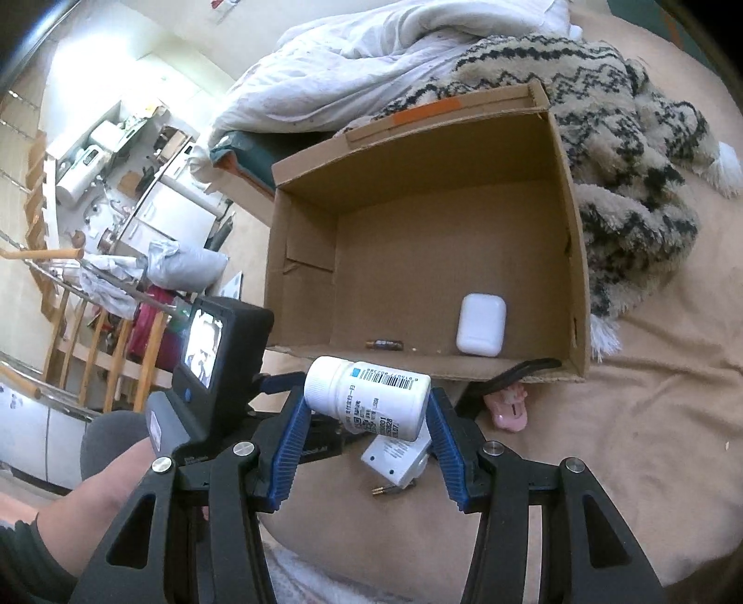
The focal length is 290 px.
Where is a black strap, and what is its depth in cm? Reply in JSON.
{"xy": [516, 372], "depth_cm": 15.1}
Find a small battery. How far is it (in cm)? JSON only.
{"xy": [386, 344], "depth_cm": 30.4}
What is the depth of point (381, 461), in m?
0.216
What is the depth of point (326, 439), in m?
0.187
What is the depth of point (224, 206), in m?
2.490
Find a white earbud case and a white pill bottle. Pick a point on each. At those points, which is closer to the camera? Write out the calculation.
White earbud case: pixel (481, 325), depth ≈ 23.6 cm
White pill bottle: pixel (367, 400), depth ≈ 9.9 cm
Compare the depths: 9.9 < 23.6
Answer: white pill bottle
